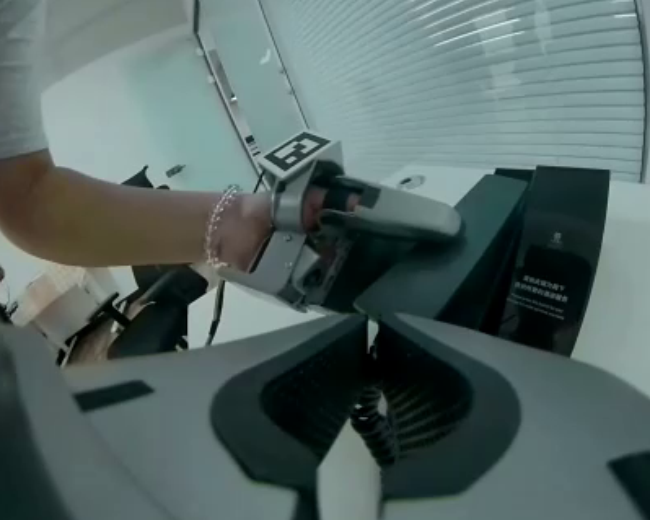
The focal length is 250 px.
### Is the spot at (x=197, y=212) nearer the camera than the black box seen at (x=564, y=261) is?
Nope.

